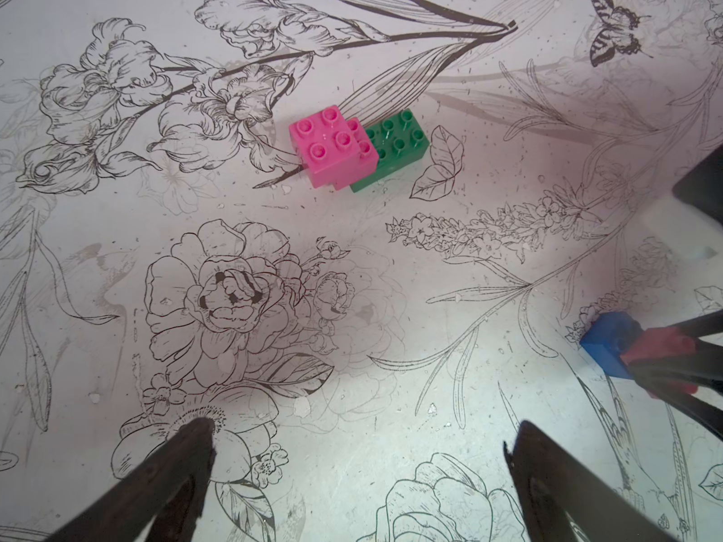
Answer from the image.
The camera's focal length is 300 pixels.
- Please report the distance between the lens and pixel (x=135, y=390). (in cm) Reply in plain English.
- The distance from the camera to pixel (x=135, y=390) is 19.4 centimetres.
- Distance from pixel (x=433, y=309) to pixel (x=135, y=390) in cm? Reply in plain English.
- The actual distance between pixel (x=135, y=390) and pixel (x=433, y=309) is close to 20.1 centimetres.
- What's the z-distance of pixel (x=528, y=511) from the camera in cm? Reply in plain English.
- From the lens, pixel (x=528, y=511) is about 8.8 centimetres away.
